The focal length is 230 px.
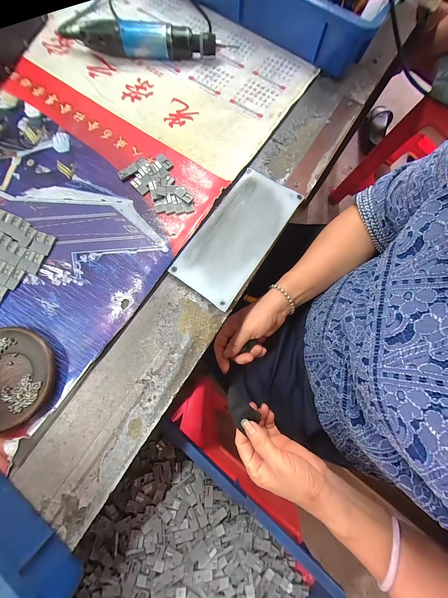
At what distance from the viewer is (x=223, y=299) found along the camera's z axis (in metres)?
0.299

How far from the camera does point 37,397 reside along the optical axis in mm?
265

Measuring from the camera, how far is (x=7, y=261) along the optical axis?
306mm

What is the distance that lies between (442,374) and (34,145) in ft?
1.871

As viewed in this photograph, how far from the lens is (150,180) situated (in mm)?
334

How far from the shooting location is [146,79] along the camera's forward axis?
0.391 meters

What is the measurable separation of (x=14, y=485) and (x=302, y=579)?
467mm

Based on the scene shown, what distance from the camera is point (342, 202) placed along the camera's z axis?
103.6cm

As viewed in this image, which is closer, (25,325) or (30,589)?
(30,589)

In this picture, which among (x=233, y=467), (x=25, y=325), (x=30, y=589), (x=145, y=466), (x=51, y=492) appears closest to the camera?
(x=30, y=589)

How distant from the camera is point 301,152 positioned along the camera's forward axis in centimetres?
35.6

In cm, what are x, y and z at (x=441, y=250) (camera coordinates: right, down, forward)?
(19.7, -4.4, 20.8)

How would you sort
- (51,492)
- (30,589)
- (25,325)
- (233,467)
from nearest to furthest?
(30,589) < (51,492) < (25,325) < (233,467)

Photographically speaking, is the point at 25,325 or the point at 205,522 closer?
the point at 25,325

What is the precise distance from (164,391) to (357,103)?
0.521 metres

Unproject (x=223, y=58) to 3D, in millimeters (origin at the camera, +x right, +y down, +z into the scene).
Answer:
(0, -420, 402)

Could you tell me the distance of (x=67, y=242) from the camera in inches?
12.52

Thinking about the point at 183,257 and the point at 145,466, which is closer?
the point at 183,257

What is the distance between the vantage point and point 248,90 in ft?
1.256

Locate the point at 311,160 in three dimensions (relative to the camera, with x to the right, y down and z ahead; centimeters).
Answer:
(13.1, -20.8, 34.6)

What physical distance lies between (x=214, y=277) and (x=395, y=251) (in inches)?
8.08

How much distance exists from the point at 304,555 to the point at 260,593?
0.123 metres

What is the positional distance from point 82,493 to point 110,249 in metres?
0.291
